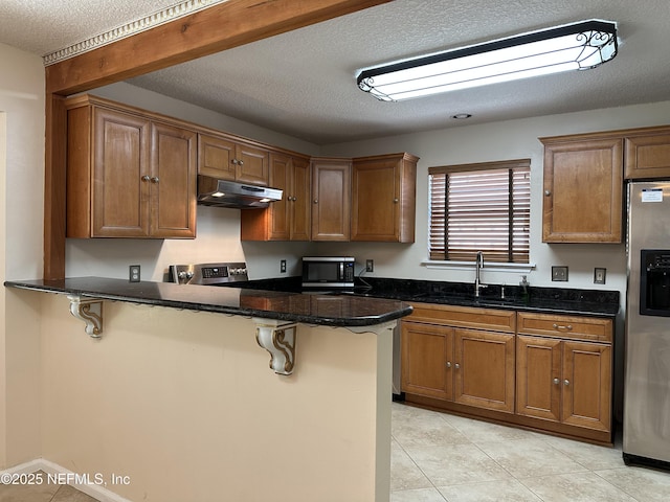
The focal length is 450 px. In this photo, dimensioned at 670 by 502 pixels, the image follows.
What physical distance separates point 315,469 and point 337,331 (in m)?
0.53

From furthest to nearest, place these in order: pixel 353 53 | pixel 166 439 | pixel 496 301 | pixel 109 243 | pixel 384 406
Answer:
pixel 496 301 > pixel 109 243 > pixel 353 53 > pixel 166 439 > pixel 384 406

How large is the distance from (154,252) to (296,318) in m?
2.18

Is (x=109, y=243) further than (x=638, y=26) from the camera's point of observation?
Yes

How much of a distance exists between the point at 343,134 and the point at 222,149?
1.48m

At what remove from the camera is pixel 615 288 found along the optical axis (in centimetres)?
348

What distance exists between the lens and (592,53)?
2.29 meters

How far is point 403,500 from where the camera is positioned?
2414 millimetres

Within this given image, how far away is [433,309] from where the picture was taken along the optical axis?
3.68 meters

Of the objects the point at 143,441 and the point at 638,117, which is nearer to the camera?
the point at 143,441

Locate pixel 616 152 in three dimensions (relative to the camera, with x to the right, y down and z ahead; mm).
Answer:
(2002, -705, 3193)

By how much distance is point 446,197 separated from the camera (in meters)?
4.24

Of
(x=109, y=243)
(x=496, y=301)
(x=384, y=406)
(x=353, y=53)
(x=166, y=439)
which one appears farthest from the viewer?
(x=496, y=301)

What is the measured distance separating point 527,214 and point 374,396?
9.55 ft

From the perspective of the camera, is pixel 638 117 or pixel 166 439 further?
pixel 638 117

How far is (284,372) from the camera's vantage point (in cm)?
169

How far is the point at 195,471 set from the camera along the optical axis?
6.58 ft

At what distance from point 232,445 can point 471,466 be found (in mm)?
1650

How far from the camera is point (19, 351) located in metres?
2.59

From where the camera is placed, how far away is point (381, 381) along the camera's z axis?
1.52 metres

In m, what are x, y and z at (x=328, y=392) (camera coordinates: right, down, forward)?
(-0.02, 0.51, 1.61)

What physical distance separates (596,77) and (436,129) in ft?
5.08

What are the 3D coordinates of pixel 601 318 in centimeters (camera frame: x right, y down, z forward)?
(181, 46, 305)
